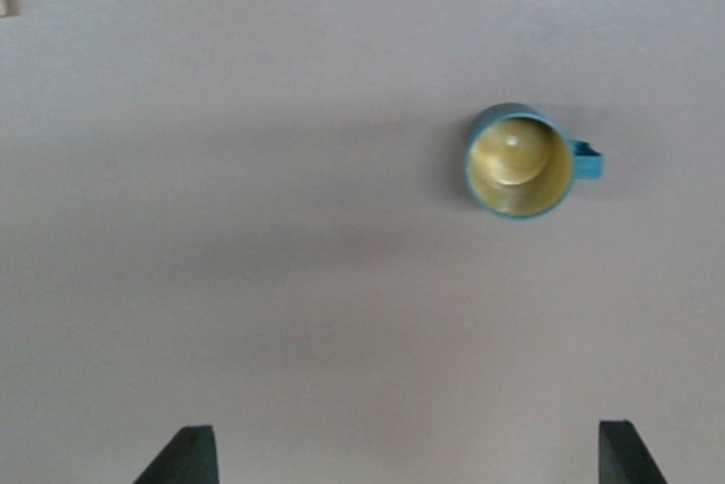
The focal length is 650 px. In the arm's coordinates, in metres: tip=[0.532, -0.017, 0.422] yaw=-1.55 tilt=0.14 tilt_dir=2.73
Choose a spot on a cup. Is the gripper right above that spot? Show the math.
Cup: pixel (518, 163)
Spot straight below the gripper: (461, 151)
Gap right in the picture ≈ 0.050 m
Gap up in the picture ≈ -0.008 m
Picture right, in the arm's axes = (cos(yaw), sin(yaw)) = (cos(-1.55), sin(-1.55)) = (0.021, -1.000)
Picture up, in the arm's axes = (-sin(yaw), cos(yaw)) = (1.000, 0.021)
Move = gap right × picture right + gap up × picture up = 0.050 × (0.021, -1.000) + (-0.008) × (1.000, 0.021) = (-0.007, -0.050) m
Target = tip + move = (0.532, -0.017) + (-0.007, -0.050) = (0.525, -0.067) m
Distance to move = √((-0.007)² + (-0.050)²) = 0.050 m
Lined up (within 0.02 m)? 0.050 ≥ 0.02, so no
